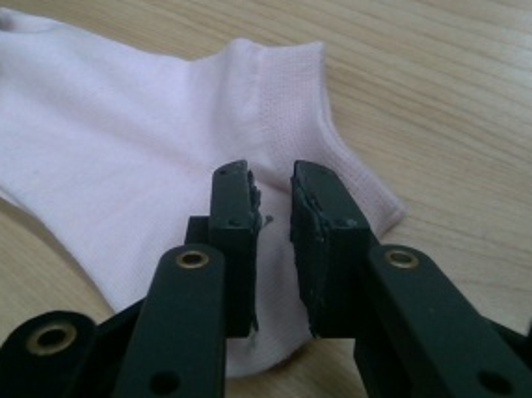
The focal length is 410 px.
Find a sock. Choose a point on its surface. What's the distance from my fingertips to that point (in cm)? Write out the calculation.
Where the fingertips would meet: pixel (271, 198), depth ≈ 11.2 cm
Sock: pixel (95, 132), depth ≈ 13.0 cm
Ahead = object depth − fingertip depth = 13.0 − 11.2 = 1.8 cm
Right of the fingertips ≈ -5.5 cm
Down from the fingertips ≈ -2.0 cm
Total distance = √(ahead² + right² + down²) = √(1.8² + (-5.5)² + (-2.0)²) = 6.1 cm
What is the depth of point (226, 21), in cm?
16.4
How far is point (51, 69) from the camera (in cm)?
13.7
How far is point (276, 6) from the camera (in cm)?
16.4
